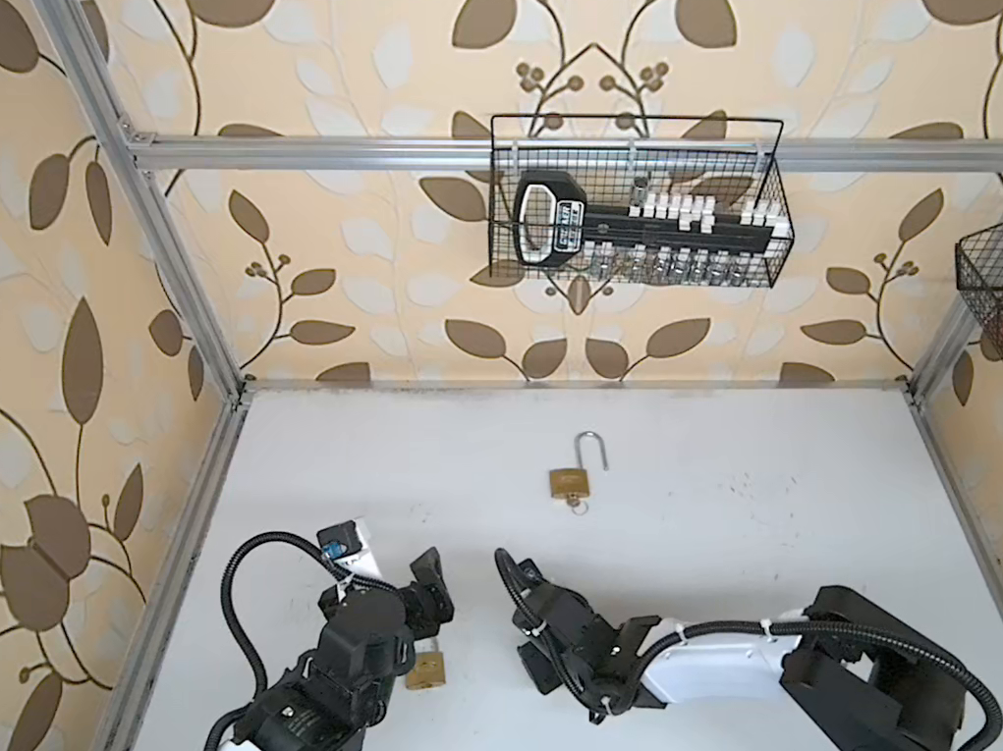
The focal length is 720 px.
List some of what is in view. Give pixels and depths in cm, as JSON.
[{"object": "large brass padlock", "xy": [565, 480], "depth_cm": 108.4}]
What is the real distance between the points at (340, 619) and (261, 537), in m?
0.161
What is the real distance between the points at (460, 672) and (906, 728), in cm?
55.3
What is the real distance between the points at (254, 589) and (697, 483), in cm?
65.9
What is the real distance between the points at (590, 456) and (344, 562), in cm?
53.9
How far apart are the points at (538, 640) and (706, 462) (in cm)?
51.0
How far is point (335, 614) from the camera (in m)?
0.584
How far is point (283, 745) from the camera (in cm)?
56.2
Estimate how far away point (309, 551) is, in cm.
67.1
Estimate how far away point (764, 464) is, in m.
1.119
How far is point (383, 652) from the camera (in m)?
0.593
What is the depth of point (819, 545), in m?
1.033
